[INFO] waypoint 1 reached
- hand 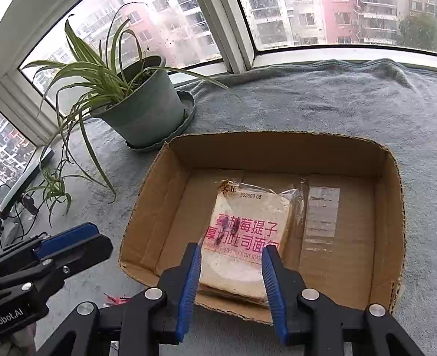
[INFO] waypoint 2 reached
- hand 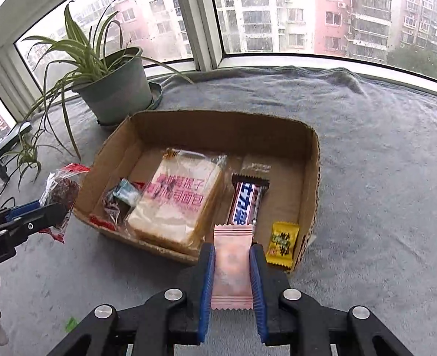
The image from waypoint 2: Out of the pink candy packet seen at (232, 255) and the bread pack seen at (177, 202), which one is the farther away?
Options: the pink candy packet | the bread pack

the bread pack

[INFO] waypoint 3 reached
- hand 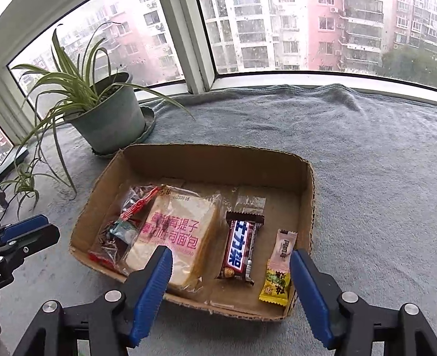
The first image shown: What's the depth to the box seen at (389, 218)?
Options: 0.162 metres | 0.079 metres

0.162 metres

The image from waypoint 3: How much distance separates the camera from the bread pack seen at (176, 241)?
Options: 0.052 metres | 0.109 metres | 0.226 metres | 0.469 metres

0.226 metres

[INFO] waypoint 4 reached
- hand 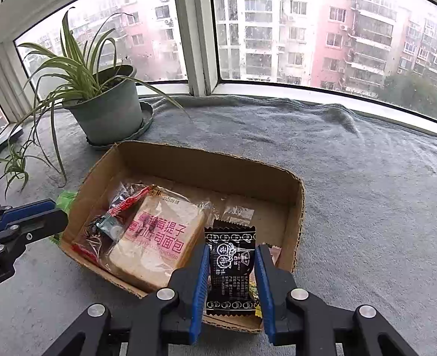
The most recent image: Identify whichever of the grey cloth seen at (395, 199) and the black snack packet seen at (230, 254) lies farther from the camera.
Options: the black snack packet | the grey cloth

the grey cloth

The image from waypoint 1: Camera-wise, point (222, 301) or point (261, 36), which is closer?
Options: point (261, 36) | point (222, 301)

point (222, 301)

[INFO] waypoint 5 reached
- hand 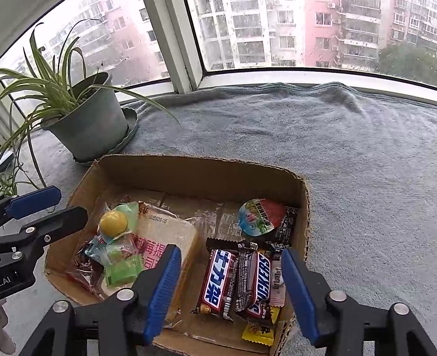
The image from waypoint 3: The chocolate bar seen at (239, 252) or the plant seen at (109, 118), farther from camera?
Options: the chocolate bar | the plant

the plant

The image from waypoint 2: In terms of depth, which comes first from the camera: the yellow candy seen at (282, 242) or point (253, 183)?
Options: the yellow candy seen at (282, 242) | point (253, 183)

the yellow candy seen at (282, 242)

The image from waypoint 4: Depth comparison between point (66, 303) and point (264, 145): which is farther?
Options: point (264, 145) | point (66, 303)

point (264, 145)

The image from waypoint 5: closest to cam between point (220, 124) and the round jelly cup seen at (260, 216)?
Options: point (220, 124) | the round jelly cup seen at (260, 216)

the round jelly cup seen at (260, 216)

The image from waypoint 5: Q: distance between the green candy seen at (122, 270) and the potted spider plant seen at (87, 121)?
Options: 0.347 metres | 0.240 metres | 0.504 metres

0.240 metres

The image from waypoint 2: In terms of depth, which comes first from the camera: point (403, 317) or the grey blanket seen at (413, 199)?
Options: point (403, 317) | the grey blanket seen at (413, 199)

point (403, 317)

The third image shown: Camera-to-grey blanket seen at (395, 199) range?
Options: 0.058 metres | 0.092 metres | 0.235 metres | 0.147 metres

0.235 metres

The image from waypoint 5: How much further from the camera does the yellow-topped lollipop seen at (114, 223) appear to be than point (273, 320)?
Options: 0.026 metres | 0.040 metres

0.040 metres

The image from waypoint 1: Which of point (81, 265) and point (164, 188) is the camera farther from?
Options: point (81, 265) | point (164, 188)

point (164, 188)

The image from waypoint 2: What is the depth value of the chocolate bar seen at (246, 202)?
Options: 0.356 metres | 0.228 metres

0.228 metres

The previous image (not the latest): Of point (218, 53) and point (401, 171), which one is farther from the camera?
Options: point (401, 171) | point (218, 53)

point (218, 53)

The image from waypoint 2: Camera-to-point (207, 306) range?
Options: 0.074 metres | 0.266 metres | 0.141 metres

0.074 metres

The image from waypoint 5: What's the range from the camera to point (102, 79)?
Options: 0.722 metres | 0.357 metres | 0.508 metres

0.357 metres

